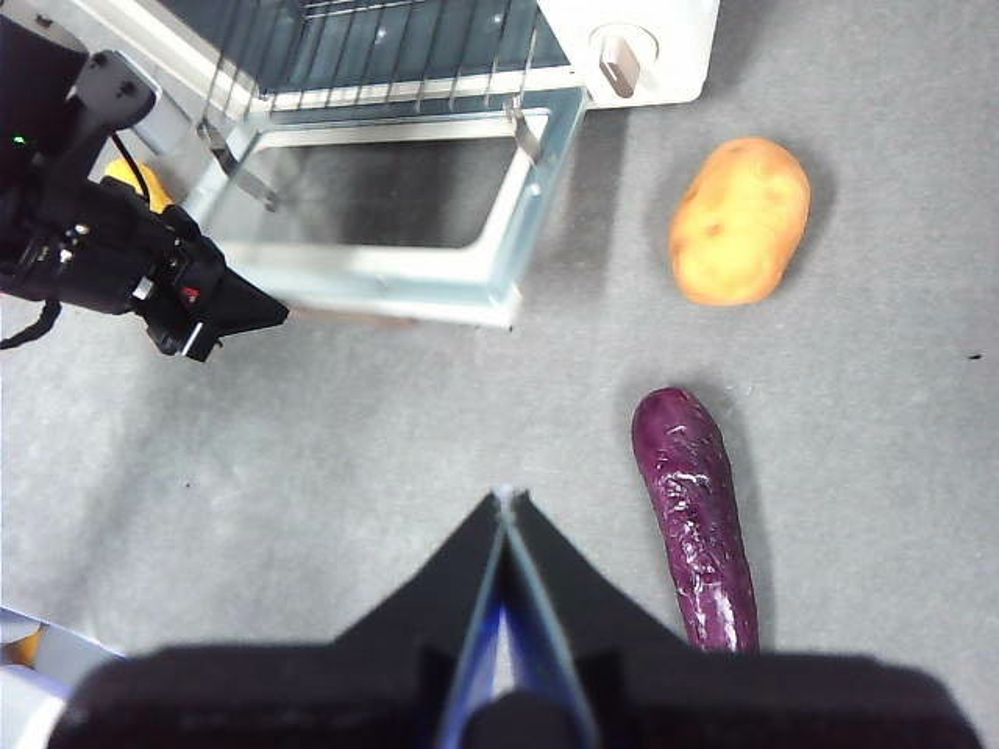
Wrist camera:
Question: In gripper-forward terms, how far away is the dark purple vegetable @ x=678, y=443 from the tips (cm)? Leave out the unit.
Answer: 19.2

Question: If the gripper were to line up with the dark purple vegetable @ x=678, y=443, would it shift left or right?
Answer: right

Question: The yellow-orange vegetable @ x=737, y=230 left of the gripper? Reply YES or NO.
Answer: NO

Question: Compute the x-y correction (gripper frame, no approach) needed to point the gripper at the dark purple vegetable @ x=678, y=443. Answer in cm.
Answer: 8.2 to the right, 8.5 down

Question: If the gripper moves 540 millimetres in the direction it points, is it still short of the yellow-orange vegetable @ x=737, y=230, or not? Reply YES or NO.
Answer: NO

